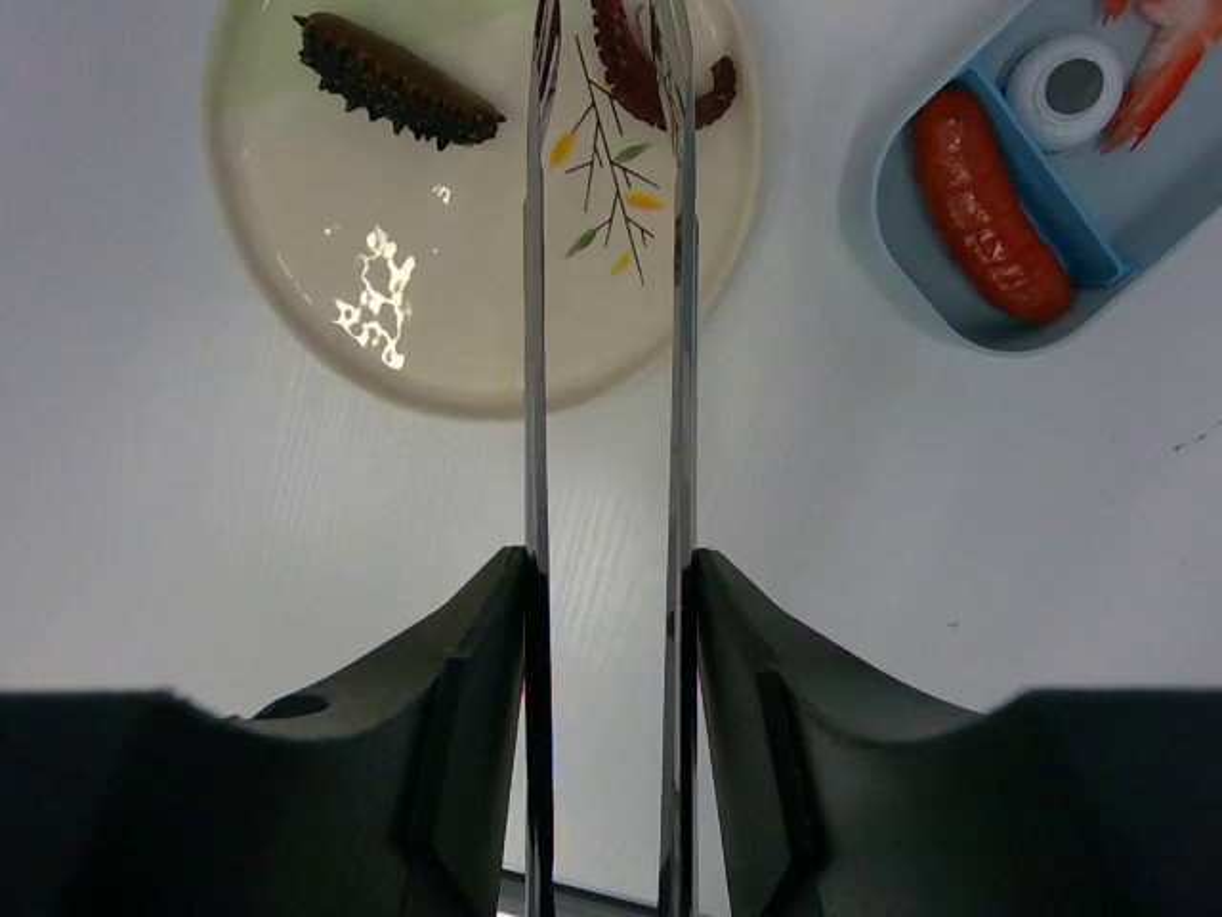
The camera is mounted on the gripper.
<question>After a quarter turn clockwise of the image, which of the shrimp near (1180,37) or the red sausage lies closer to the right edge?</question>
<answer>The shrimp.</answer>
<question>If a robot asked for the leftmost of the red sausage and the shrimp picked the red sausage, did it make a mistake?</question>
<answer>No.</answer>
<question>Suppose the shrimp leans over sideways onto the red sausage. Which side of the shrimp should be propped, left or right, camera's view?</question>
<answer>Left.</answer>
